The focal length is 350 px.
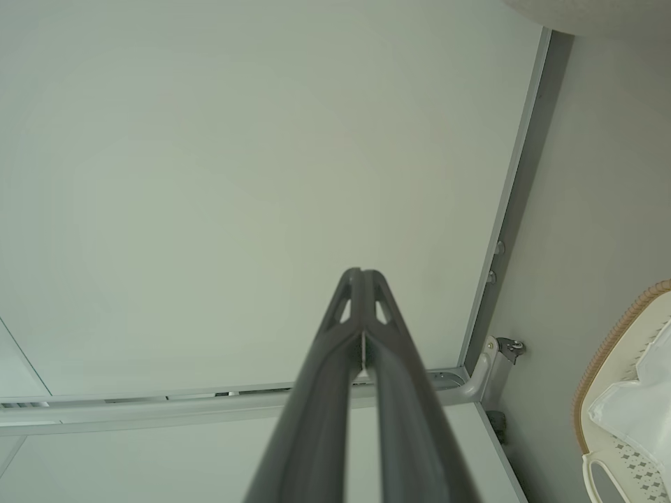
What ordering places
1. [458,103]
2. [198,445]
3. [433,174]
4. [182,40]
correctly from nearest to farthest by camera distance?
[182,40] → [458,103] → [433,174] → [198,445]

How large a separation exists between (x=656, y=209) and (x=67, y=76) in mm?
962

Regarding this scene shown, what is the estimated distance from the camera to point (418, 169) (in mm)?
704

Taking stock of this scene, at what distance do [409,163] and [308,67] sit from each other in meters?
0.27

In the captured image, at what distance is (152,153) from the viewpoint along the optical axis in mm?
660

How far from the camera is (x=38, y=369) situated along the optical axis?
89.5 centimetres

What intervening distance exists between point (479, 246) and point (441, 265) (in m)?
0.10

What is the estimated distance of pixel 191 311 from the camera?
2.764 ft

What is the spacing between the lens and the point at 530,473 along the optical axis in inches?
31.25

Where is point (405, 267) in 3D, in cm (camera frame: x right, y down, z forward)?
(16.9, 4.0, 82.7)

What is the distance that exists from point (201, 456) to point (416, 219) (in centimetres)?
72.4

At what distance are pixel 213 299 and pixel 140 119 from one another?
41.3cm

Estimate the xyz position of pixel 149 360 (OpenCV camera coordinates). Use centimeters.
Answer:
(-48.4, 28.6, 91.0)

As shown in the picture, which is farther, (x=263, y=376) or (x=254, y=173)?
(x=263, y=376)

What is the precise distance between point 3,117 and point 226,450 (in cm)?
80.1

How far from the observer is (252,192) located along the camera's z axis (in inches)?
28.03

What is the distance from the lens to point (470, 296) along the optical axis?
886 mm

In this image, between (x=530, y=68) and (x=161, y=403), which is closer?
(x=530, y=68)

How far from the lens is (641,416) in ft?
1.35

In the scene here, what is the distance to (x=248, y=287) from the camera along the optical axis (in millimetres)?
824

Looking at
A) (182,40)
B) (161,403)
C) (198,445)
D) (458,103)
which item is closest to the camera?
(182,40)

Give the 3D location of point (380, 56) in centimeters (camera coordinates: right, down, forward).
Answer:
(8.0, -34.6, 59.8)

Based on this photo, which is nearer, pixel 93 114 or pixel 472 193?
pixel 93 114
